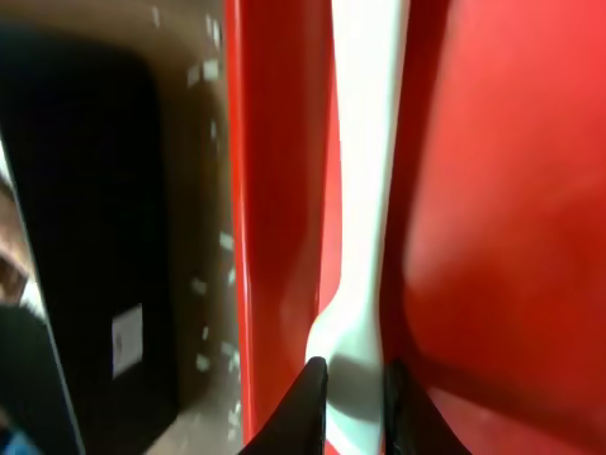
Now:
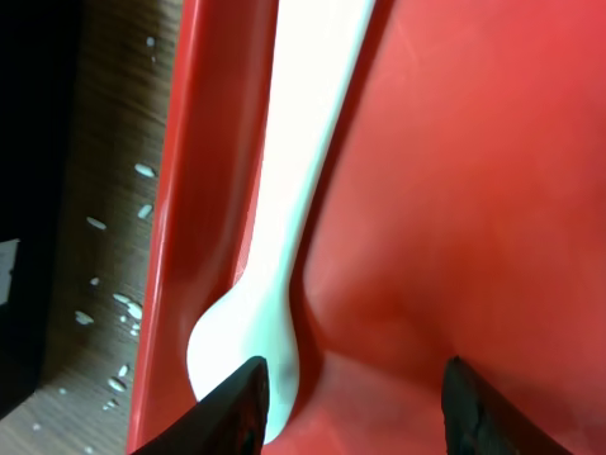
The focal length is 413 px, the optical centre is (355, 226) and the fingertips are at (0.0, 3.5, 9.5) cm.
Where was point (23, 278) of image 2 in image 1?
[152, 334]
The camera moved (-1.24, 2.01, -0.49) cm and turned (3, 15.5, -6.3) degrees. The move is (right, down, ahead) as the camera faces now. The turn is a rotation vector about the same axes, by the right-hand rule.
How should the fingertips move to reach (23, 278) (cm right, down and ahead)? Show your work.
Same point in image 1: (152, 334)
Lens distortion: small
Without the rotation = (152, 334) rotated by (-3, -15.5, 6.3) degrees = (-33, 347)
Shift in y = 347 - 278 = 69 px
Pixels from centre = 347 - 226 = 121 px
Depth = (focal length * move down - pixels from centre * move ahead) / shift = (413 * 2.01 - 121 * (-0.49)) / 69 = (830.13 - (-59.29)) / 69 = 889.42 / 69 = 12.9 cm
Right of the camera ≈ -10.5 cm
Down from the camera ≈ 1.7 cm
From the fingertips = (right, down, depth) - fingertips = (-10.5, 1.7, 12.9) - (0.0, 3.5, 9.5) = (-10.5, -1.8, 3.4) cm
If I closed now, would that point be between the fingertips? no
